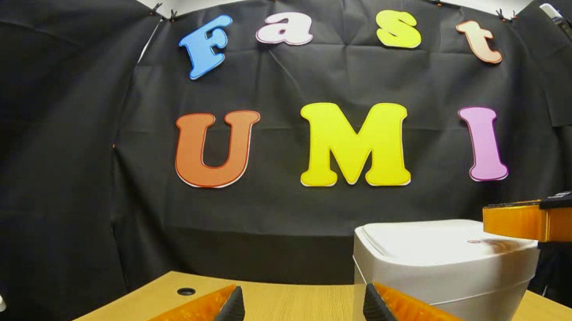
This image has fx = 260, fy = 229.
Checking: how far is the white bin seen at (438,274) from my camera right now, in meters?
0.149 meters
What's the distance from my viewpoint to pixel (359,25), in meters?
0.857 meters
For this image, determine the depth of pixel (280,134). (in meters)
0.801 meters
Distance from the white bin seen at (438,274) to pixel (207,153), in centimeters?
76.8 centimeters
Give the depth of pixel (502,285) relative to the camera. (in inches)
5.4 inches
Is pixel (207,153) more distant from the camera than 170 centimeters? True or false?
false
